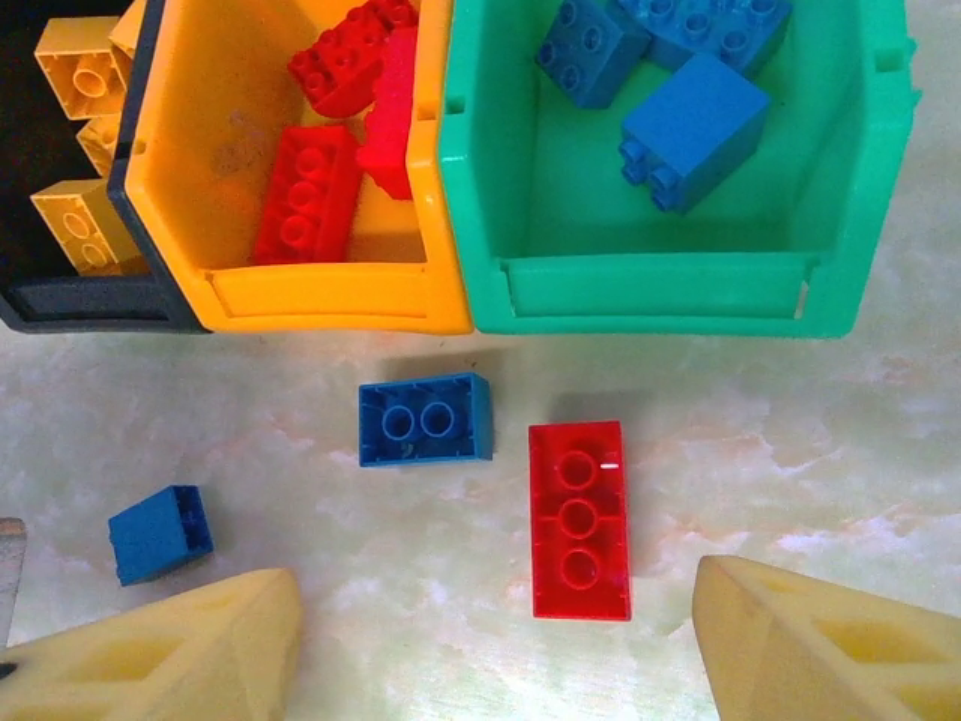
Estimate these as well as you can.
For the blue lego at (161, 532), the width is 4.2 centimeters.
